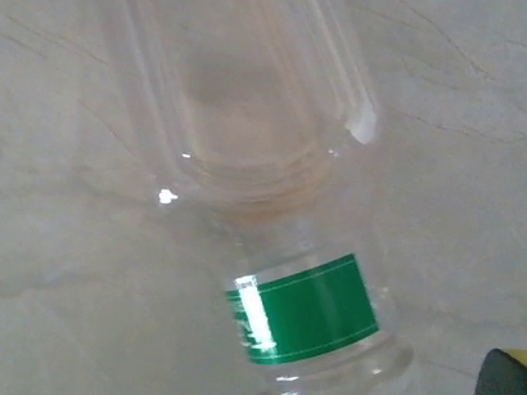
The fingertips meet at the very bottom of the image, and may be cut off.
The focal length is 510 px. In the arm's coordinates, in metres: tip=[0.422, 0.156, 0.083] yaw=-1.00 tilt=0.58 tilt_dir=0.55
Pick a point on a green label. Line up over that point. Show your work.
Green label: pixel (303, 315)
Spot straight below the gripper: (229, 327)
Gap right in the picture ≈ 0.016 m
Gap up in the picture ≈ 0.010 m
Picture right, in the arm's axes = (cos(yaw), sin(yaw)) = (cos(-1.00), sin(-1.00)) = (0.540, -0.841)
Picture up, in the arm's axes = (-sin(yaw), cos(yaw)) = (0.841, 0.540)
Move = gap right × picture right + gap up × picture up = 0.016 × (0.540, -0.841) + 0.010 × (0.841, 0.540) = (0.017, -0.008) m
Target = tip + move = (0.422, 0.156) + (0.017, -0.008) = (0.439, 0.148) m
Distance to move = √(0.017² + (-0.008)²) = 0.019 m
Lined up before moving (within 0.02 m)? 0.019 < 0.02, so yes
